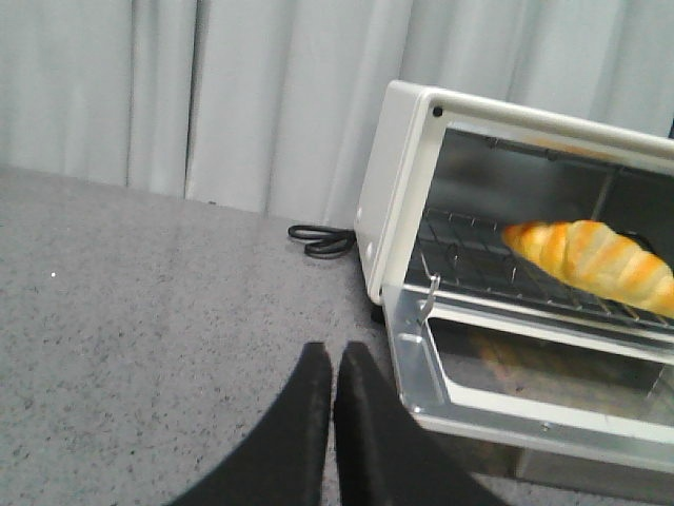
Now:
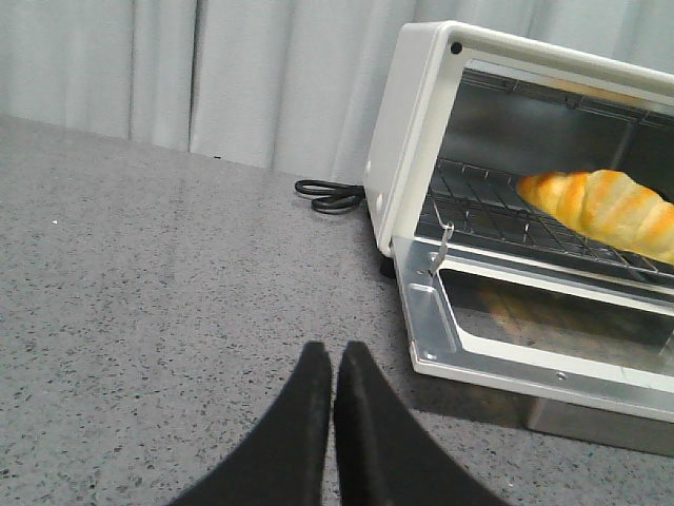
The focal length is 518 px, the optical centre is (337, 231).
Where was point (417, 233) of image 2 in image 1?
[407, 280]
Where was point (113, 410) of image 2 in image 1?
[109, 467]
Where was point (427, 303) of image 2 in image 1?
[415, 353]
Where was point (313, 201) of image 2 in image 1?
[306, 246]
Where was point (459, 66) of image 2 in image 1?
[441, 127]
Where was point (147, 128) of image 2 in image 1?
[145, 176]
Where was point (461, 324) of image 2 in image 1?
[450, 372]
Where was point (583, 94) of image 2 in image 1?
[561, 150]
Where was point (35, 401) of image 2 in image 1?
[33, 458]
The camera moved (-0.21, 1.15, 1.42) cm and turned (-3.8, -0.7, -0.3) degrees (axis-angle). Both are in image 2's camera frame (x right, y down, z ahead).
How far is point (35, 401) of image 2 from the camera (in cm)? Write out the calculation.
Match in image 1: (33, 458)
Lens distortion: small
Corrected for the turn = (33, 458) rotated by (3.8, 0.7, 0.3) degrees = (48, 415)
Disparity in y = 415 - 401 = 14 px
Pixels from centre = 415 - 231 = 184 px
Depth = (focal length * move down - pixels from centre * move ahead) / disparity = (518 * 1.15 - 184 * 1.42) / 14 = (595.7 - 261.28) / 14 = 334.42 / 14 = 23.9 cm
